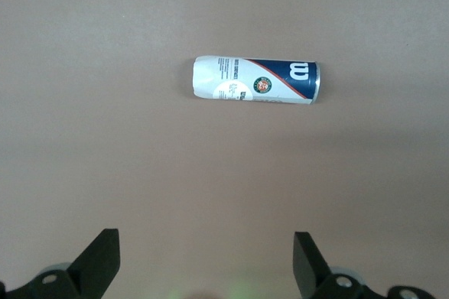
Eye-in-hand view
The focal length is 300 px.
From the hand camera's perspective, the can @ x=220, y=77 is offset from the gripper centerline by 131mm up.
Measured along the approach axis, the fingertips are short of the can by 343mm.
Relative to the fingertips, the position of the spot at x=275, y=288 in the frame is lower.
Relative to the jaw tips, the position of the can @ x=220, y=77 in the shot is higher.
